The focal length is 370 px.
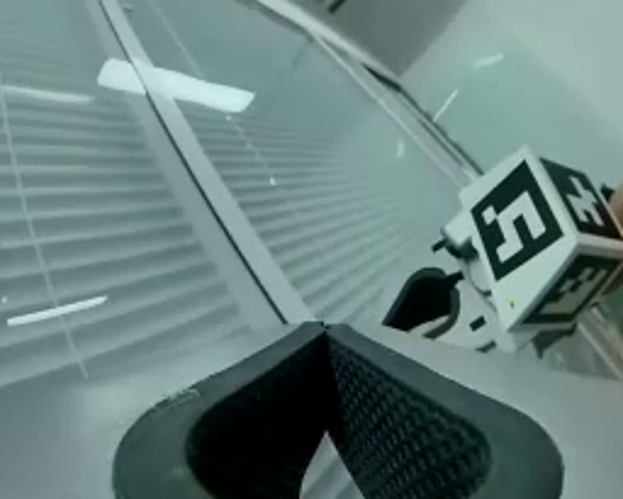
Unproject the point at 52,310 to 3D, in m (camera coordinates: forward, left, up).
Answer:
(0.222, 0.170, -0.048)

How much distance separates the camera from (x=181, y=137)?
0.398m

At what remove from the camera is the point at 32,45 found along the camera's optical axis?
29.5 centimetres

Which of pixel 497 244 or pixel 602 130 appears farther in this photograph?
pixel 602 130

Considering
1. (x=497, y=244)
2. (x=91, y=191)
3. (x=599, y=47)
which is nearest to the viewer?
(x=497, y=244)

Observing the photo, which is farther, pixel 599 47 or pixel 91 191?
pixel 599 47

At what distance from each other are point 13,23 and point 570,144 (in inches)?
99.04

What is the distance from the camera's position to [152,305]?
0.278 metres

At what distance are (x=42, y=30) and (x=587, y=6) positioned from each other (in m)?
2.841

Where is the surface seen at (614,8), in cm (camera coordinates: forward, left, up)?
(160.3, -199.0, 140.9)

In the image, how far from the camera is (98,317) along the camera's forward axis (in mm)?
244

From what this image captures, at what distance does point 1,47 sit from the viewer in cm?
26.4

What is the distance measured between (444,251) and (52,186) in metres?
0.313

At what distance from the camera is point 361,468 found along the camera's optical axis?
0.340ft

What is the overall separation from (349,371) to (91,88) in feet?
1.284

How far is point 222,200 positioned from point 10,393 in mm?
265

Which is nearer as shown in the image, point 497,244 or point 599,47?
point 497,244

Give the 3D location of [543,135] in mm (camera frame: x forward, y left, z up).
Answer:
(1983, -1460, 645)

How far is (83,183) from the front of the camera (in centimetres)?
28.2

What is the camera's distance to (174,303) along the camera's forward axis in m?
0.294

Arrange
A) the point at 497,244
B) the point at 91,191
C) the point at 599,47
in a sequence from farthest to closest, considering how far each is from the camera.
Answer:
the point at 599,47
the point at 91,191
the point at 497,244

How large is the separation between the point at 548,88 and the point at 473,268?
2.403 meters

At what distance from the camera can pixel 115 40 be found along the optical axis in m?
0.400
